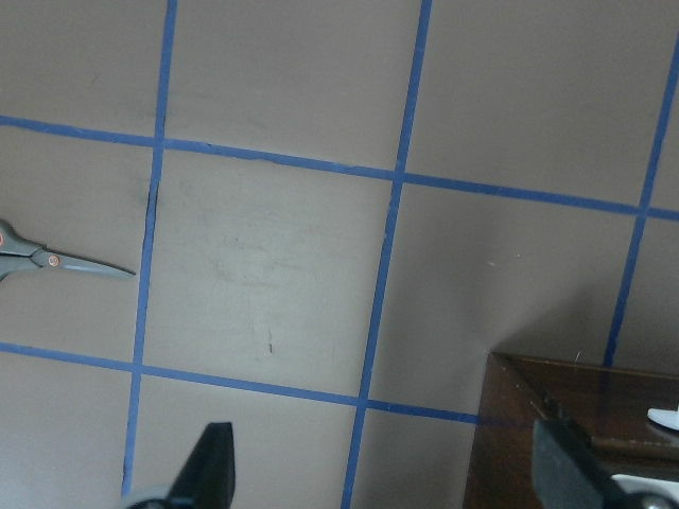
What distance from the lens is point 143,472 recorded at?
53.7 cm

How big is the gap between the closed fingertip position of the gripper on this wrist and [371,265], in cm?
34.1

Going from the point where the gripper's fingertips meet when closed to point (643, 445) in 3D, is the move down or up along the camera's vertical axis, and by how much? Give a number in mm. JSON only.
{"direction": "down", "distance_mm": 70}

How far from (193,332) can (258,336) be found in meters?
0.068

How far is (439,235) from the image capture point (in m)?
0.492

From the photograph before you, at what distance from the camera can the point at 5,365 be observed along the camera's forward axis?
52.6 cm

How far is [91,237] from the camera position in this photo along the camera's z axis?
504mm

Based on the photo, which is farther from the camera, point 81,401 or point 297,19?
point 81,401

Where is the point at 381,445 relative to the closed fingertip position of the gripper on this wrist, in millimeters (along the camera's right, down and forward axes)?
(28, 147, 362)

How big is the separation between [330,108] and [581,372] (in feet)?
1.168

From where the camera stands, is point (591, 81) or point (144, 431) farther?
point (144, 431)

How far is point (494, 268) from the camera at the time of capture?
494mm

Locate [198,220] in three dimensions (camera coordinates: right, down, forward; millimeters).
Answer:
(-147, -34, 498)

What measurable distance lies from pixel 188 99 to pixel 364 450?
15.93 inches

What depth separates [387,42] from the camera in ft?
1.544

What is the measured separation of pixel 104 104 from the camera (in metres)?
0.487

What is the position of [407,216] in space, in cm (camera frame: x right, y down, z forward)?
(6.4, -3.7, 49.0)

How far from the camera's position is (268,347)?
513 millimetres

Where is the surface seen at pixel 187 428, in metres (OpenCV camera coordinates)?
(-0.169, 0.189, 0.528)

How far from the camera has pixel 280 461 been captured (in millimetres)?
529

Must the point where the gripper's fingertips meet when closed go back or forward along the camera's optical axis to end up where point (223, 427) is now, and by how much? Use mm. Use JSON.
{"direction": "back", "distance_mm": 19}

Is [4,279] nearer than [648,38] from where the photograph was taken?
No

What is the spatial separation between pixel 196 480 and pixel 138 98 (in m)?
0.458

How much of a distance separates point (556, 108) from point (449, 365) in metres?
0.275

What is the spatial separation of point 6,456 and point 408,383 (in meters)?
0.452
